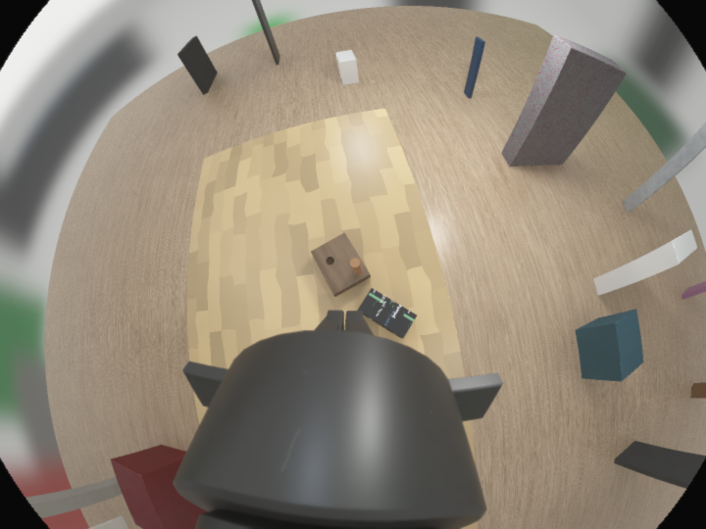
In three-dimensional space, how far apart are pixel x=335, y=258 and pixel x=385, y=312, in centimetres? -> 14.3 centimeters
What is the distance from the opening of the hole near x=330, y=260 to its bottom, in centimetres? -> 1.0 centimeters
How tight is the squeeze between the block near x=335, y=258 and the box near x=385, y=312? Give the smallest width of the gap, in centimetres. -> 2.7 centimeters
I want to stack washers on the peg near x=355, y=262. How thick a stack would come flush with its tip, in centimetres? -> 4.8 centimeters
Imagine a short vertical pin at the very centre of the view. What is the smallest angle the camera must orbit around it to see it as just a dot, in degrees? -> 19 deg
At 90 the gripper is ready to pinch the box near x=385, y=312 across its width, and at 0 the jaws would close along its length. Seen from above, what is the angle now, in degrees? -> 32 deg
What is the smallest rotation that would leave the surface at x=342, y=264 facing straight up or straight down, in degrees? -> 0 deg
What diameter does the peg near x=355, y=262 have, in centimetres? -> 1.7 centimeters
